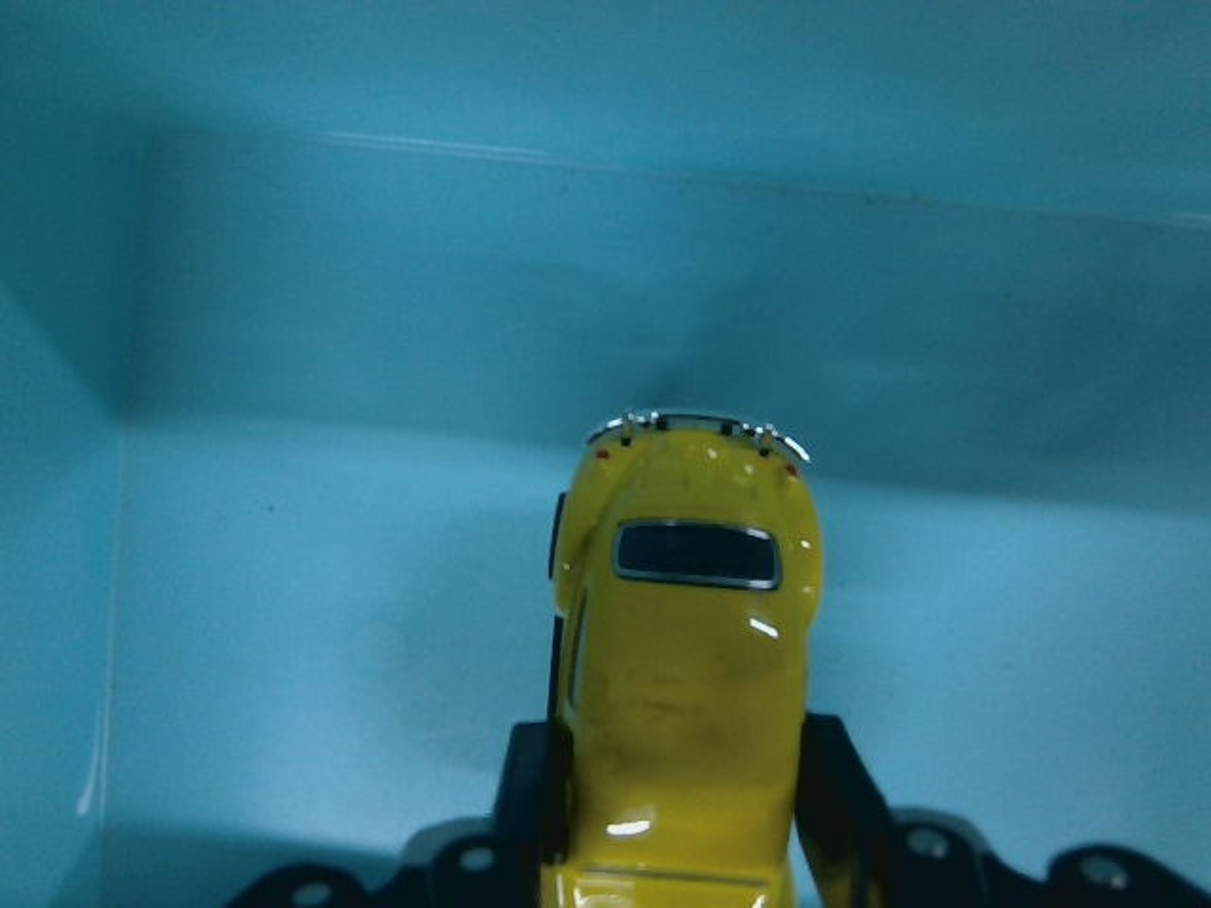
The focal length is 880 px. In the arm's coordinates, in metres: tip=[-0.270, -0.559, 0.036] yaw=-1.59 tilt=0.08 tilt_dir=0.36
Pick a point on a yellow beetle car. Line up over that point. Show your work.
Yellow beetle car: at (687, 549)
Where the gripper would land: (674, 770)
Gap right in the image: about 0.002 m
Gap up in the image: about 0.043 m
Image right, in the arm's axes = (cos(yaw), sin(yaw)) = (cos(-1.59), sin(-1.59)) = (-0.019, -1.000)
Image up, in the arm's axes = (-sin(yaw), cos(yaw)) = (1.000, -0.019)
Move = gap right * image right + gap up * image up = 0.002 * (-0.019, -1.000) + 0.043 * (1.000, -0.019) = (0.043, -0.003) m
New position = tip + move = (-0.270, -0.559) + (0.043, -0.003) = (-0.227, -0.562) m
Length of the move = sqrt(0.043^2 + (-0.003)^2) = 0.043 m
Lined up to begin with (within 0.02 m)? 0.043 >= 0.02, so no
